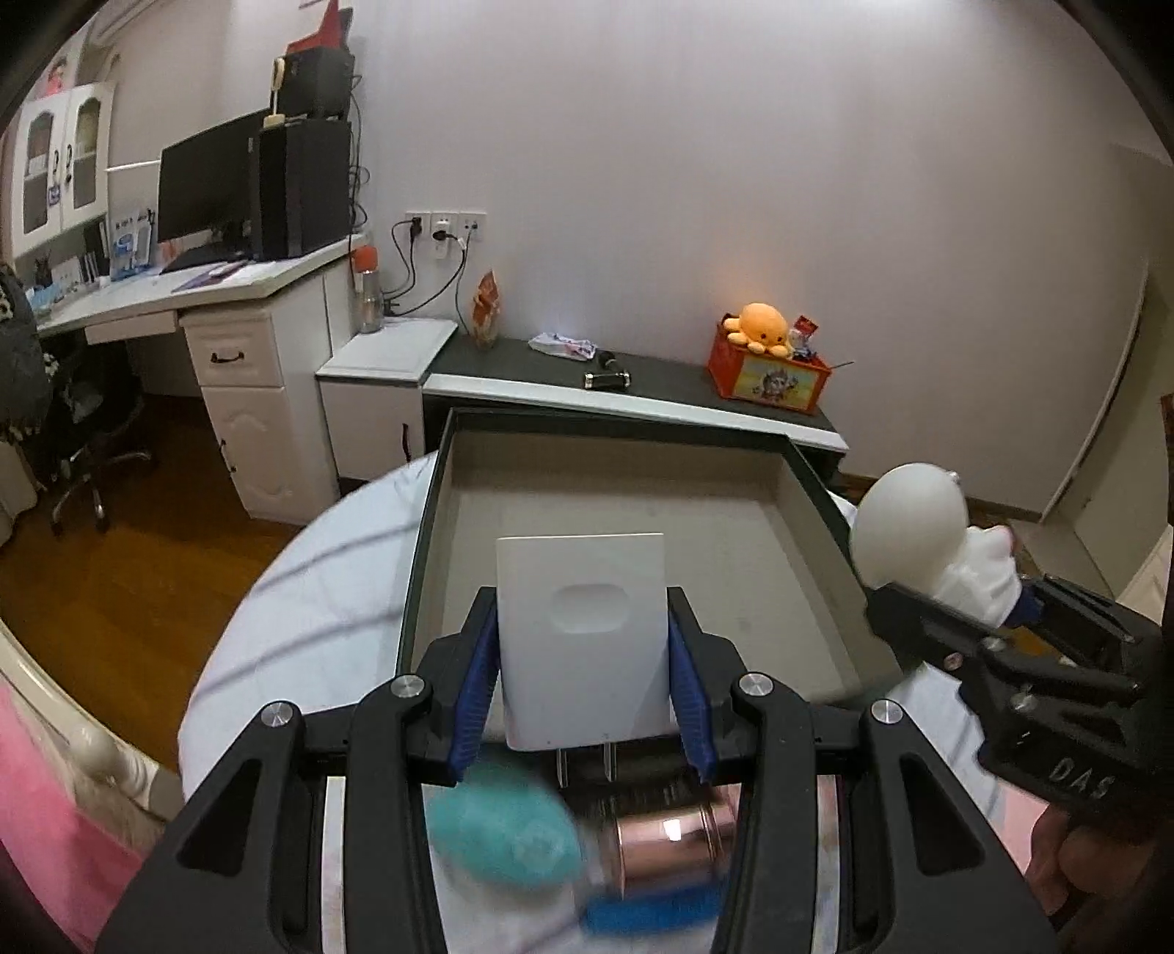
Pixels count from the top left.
measured distance the flat white charger plug at pixel (584, 632) to the copper tin at pixel (667, 837) (meters): 0.117
measured distance the orange box at pixel (770, 375) to the white striped bed sheet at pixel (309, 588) (meters): 1.236
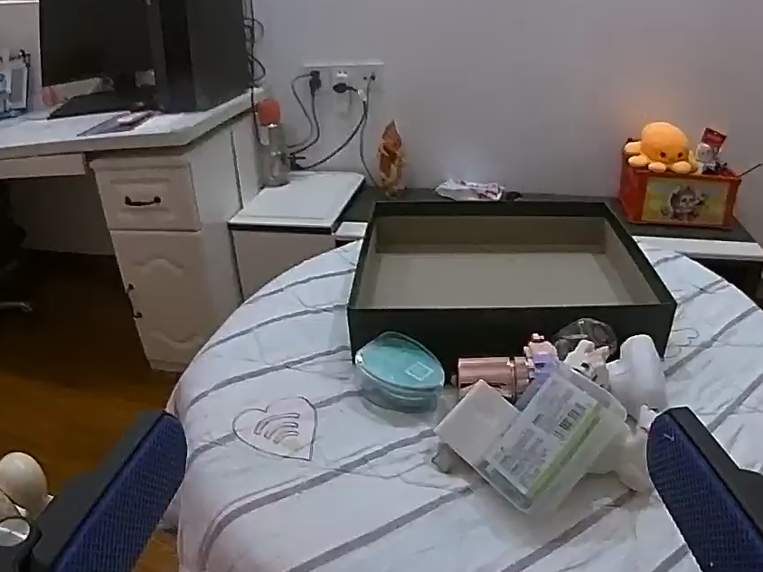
measured distance the label at pixel (537, 443) to the teal round container at pixel (396, 372) (meters): 0.131
measured distance the white striped cloth at pixel (388, 561) to the empty dark shallow box at pixel (506, 271) (meters): 0.374
